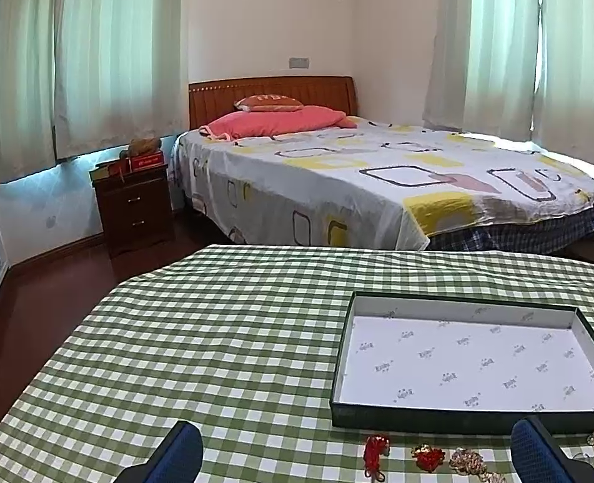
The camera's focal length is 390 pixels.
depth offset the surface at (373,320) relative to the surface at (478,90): -4.6 ft
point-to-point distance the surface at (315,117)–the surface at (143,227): 4.1 ft
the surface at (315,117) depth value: 7.8 ft
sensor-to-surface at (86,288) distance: 5.9 ft
